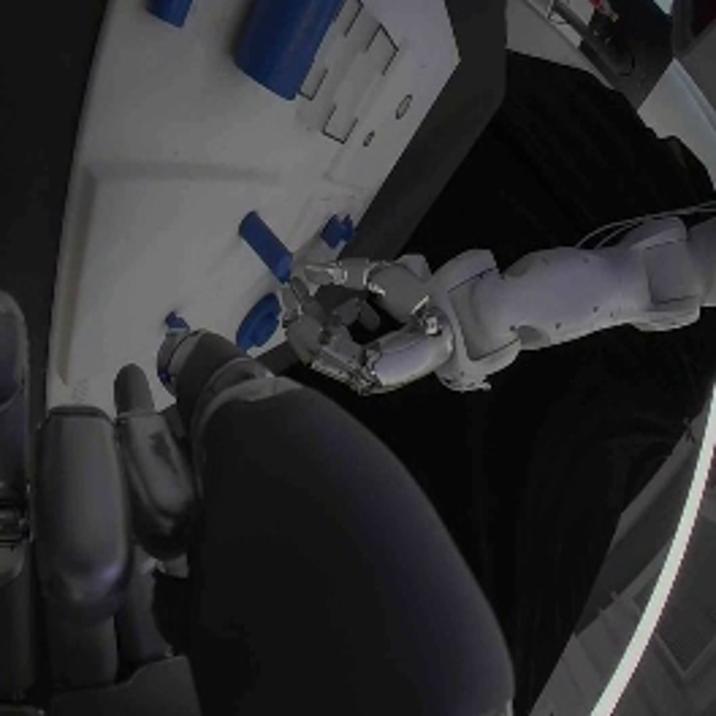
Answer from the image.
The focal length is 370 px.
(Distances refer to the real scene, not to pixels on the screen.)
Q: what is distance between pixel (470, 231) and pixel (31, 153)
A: 1.206 m
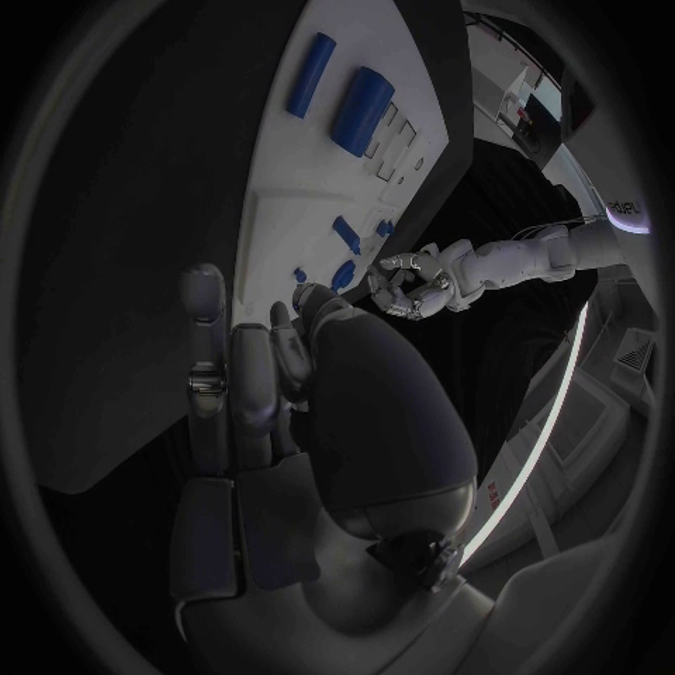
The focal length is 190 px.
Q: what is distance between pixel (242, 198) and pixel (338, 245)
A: 0.165 m
